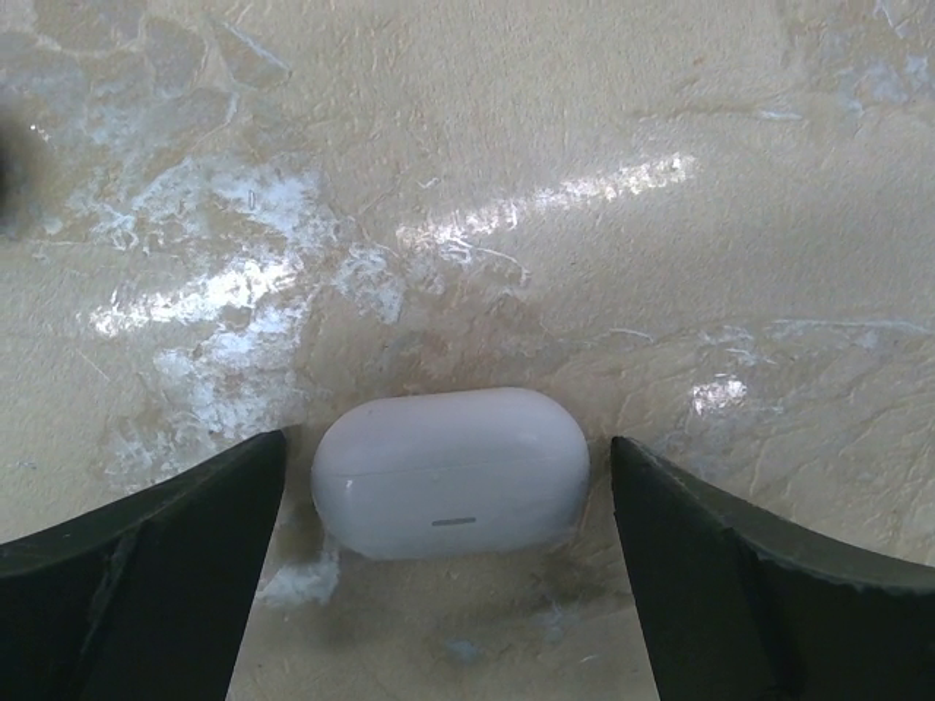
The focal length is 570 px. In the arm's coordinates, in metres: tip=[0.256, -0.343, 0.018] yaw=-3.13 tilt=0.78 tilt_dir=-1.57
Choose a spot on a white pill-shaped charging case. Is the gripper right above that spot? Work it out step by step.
White pill-shaped charging case: at (459, 473)
Going straight down, the gripper lands at: (445, 449)
Error right in the image: about 0.004 m
Error up in the image: about -0.002 m
Image right, in the arm's axes = (cos(yaw), sin(yaw)) = (cos(-3.13), sin(-3.13)) = (-1.000, -0.012)
Image up, in the arm's axes = (-sin(yaw), cos(yaw)) = (0.012, -1.000)
Move = error right * image right + error up * image up = 0.004 * (-1.000, -0.012) + (-0.002) * (0.012, -1.000) = (-0.004, 0.002) m
Target = tip + move = (0.256, -0.343) + (-0.004, 0.002) = (0.252, -0.341) m
Length of the move = sqrt((-0.004)^2 + 0.002^2) = 0.004 m
Lined up (within 0.02 m)? 0.004 < 0.02, so yes
